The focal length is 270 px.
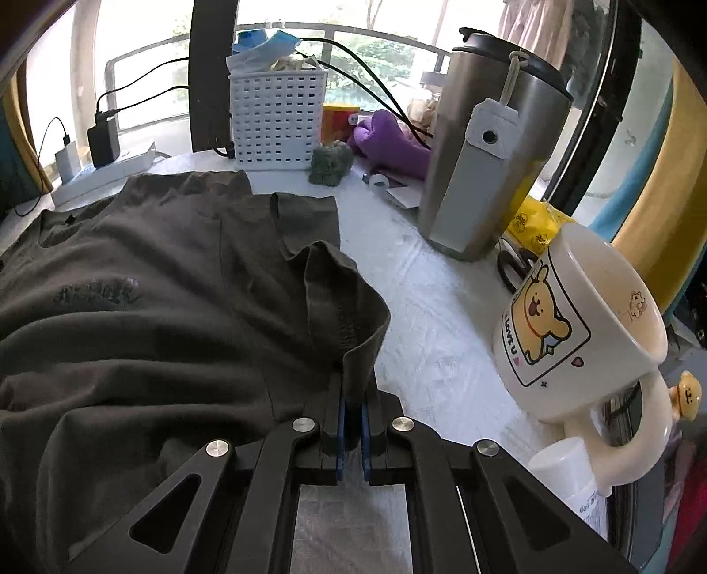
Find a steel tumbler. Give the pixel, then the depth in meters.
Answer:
(535, 110), 0.094 meters

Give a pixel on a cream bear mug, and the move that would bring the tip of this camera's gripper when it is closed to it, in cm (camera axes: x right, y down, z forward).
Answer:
(575,327), offset (9.4, -2.6, -4.3)

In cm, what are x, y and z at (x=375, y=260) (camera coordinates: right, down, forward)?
(1.8, -2.9, 18.5)

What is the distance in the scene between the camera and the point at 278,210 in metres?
0.191

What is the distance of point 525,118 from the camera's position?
9.9cm

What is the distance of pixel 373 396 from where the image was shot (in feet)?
0.299

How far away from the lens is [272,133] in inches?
9.16

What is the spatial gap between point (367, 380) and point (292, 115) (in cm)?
25.3

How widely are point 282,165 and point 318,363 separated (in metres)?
0.230

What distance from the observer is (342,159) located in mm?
240

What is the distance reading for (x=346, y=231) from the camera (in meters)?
0.202

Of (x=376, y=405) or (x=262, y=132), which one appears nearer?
(x=376, y=405)

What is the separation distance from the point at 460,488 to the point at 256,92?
1.033 feet

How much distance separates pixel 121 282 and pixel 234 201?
11.4 cm

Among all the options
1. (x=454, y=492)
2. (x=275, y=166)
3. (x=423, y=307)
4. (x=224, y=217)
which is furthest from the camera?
(x=275, y=166)

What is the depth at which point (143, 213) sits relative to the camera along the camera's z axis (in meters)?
0.187

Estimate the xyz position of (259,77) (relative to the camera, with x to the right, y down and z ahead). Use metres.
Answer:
(-0.086, -0.213, 0.182)

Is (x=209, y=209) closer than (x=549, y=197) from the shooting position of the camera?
Yes

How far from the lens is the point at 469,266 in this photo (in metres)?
0.194
